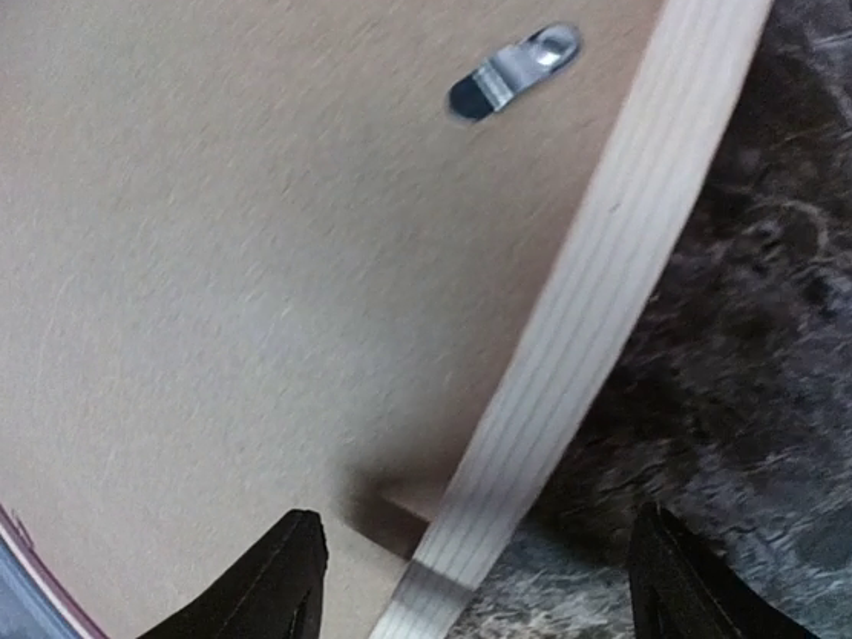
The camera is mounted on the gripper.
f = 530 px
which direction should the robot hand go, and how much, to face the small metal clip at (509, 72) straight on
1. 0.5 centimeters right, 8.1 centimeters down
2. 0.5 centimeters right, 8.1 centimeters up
2
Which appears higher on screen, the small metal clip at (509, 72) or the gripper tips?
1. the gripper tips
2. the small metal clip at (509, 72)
2
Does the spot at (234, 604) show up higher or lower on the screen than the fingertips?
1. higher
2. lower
2
